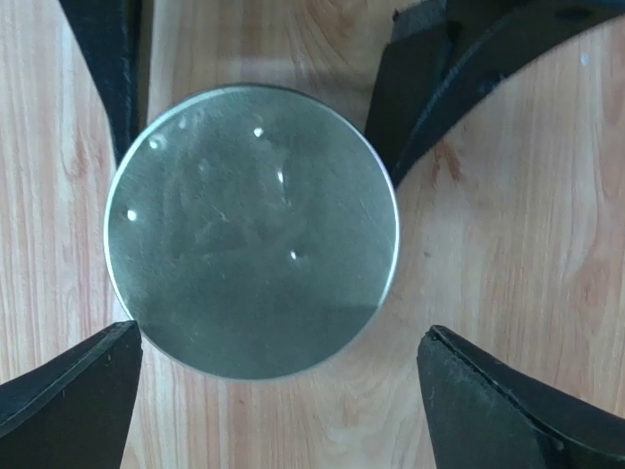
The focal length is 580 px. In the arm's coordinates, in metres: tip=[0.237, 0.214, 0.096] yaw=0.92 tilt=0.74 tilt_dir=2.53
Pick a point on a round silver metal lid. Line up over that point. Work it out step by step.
Round silver metal lid: at (254, 215)
Where the gripper would land: (276, 330)
Offset right in the picture ≈ -0.006 m
Offset up in the picture ≈ 0.032 m
Picture right, in the arm's axes = (cos(yaw), sin(yaw)) = (cos(0.92), sin(0.92)) = (0.606, 0.796)
Picture up, in the arm's axes = (-sin(yaw), cos(yaw)) = (-0.796, 0.606)
Move = offset right × picture right + offset up × picture up = -0.006 × (0.606, 0.796) + 0.032 × (-0.796, 0.606) = (-0.029, 0.015) m
New position = tip + move = (0.237, 0.214) + (-0.029, 0.015) = (0.208, 0.229) m
Length of the move = √((-0.029)² + 0.015²) = 0.033 m
Lined up before the move (within 0.02 m)? 0.033 ≥ 0.02, so no
